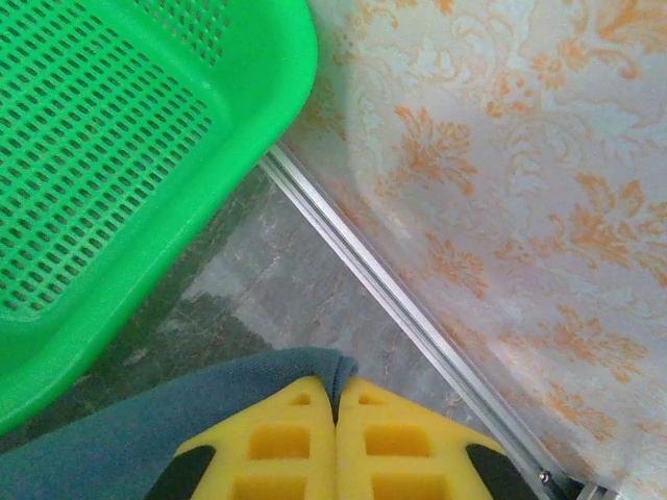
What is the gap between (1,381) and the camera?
0.484 feet

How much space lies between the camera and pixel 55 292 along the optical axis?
23.2cm

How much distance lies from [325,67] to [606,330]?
0.212 meters

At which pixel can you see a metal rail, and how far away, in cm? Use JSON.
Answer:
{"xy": [396, 302], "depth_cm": 30.0}

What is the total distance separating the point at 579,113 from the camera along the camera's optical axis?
0.490 feet

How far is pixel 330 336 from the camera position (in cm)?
27.9

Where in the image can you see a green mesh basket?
[281,63]

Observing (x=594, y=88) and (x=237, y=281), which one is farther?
(x=237, y=281)

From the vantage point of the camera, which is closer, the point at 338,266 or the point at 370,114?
the point at 370,114

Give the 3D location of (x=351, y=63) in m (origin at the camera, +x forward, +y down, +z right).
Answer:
(0.217, -0.098, 0.007)

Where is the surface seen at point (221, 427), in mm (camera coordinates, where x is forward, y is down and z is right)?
(70, 31, -20)

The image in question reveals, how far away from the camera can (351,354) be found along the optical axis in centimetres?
28.2

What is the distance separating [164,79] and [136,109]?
0.028 meters

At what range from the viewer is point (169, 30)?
25.6 cm

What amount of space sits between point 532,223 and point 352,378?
0.497ft

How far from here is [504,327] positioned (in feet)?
0.932

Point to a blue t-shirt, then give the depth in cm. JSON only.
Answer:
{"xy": [125, 438], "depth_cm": 13.7}

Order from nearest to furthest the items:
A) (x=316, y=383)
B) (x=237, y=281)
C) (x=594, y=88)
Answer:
1. (x=316, y=383)
2. (x=594, y=88)
3. (x=237, y=281)

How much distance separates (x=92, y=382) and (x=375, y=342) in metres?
0.178

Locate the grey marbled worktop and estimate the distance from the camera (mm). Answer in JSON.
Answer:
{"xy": [261, 282], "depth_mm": 271}

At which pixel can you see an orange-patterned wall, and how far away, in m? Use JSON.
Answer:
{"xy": [500, 156], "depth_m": 0.189}

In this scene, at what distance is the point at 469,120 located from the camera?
7.38 inches
